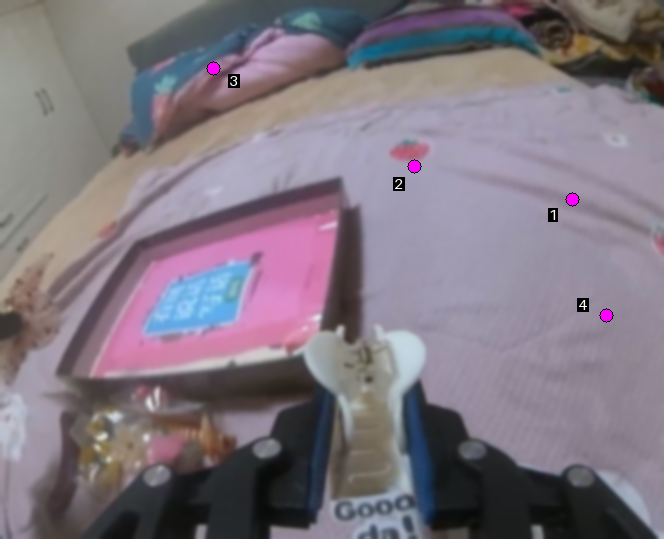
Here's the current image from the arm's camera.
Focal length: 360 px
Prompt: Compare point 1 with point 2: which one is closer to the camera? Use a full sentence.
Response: Measured from the camera, the closer of point 1 and point 2 is point 1.

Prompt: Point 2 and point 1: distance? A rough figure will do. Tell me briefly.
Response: Straight-line distance, point 2 to point 1: 19 cm.

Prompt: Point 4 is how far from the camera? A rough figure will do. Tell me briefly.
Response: The distance between the lens and point 4 is 19 cm.

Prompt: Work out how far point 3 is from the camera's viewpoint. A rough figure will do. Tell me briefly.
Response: The depth at point 3 is 116 cm.

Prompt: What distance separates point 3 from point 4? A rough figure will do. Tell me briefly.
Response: distance from point 3 to point 4 is roughly 140 cm

